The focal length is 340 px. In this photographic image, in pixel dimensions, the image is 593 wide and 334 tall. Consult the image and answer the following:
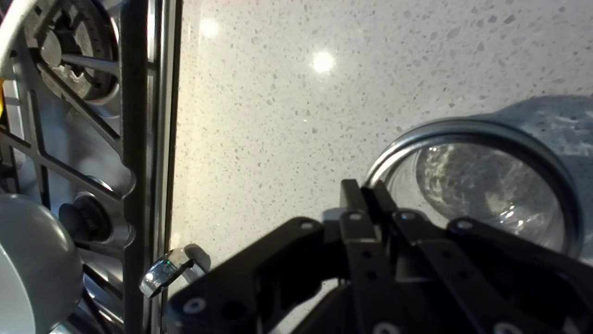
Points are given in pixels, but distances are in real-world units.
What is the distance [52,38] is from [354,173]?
12.73 inches

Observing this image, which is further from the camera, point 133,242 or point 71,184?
point 71,184

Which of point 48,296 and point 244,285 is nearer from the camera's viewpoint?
point 244,285

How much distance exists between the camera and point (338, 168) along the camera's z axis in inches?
10.11

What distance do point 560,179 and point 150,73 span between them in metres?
0.29

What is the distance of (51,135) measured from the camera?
0.48m

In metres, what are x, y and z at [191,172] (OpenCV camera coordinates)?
(-0.105, 0.004, 0.329)

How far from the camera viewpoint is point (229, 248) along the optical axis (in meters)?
0.34

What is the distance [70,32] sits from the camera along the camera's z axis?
0.35m

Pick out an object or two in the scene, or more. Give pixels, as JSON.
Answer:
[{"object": "grey metal ring", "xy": [463, 126]}]

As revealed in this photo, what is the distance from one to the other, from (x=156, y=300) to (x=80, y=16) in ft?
1.02

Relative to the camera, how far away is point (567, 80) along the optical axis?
0.18 metres

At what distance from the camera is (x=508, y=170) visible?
0.20 m

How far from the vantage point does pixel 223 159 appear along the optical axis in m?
0.31

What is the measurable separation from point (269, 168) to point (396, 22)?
14.6cm

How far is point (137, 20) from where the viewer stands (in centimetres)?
25.9

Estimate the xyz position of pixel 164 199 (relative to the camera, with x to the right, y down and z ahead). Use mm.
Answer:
(-138, 32, 348)

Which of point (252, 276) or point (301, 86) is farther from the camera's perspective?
point (301, 86)
